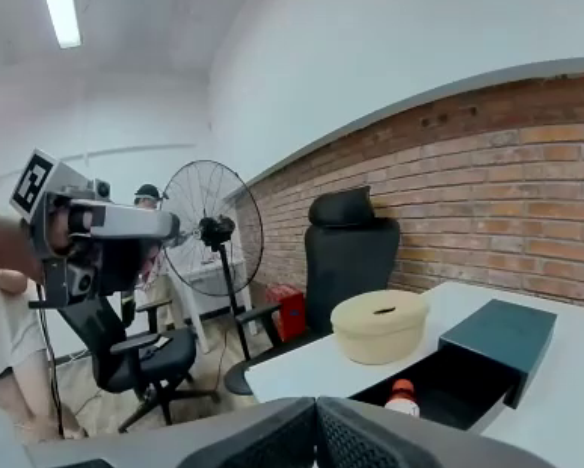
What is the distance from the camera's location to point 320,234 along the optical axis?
3.906 ft

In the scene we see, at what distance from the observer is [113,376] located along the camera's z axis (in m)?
0.904

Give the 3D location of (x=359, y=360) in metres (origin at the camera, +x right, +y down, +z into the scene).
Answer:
(0.126, 0.233, 0.372)

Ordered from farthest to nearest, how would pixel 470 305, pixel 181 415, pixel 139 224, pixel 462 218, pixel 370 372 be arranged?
pixel 181 415
pixel 462 218
pixel 470 305
pixel 370 372
pixel 139 224

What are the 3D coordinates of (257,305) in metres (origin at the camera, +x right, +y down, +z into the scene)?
(-0.439, 0.864, 2.713)

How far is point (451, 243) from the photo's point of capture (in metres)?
0.764

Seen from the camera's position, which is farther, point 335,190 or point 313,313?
point 335,190

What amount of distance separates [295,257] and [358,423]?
1.758 metres

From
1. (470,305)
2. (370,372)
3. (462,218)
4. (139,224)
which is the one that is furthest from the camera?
(462,218)

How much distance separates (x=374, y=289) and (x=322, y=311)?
327mm

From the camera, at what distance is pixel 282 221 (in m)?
1.917

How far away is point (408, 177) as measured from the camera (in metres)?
0.919

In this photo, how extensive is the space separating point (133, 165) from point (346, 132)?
255.2cm

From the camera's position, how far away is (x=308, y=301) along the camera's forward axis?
119.4 cm

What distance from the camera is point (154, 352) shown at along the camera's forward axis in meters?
1.137

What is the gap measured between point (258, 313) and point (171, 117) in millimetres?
2857

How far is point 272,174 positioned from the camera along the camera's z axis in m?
1.953

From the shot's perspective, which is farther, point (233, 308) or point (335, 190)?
point (233, 308)

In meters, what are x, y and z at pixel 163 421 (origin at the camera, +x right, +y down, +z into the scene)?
(-0.864, 1.126, 1.059)

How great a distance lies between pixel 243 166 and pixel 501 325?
2.139m

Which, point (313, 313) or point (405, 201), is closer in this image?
point (405, 201)

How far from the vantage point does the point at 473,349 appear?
249 millimetres

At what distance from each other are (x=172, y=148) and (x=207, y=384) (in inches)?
104.29
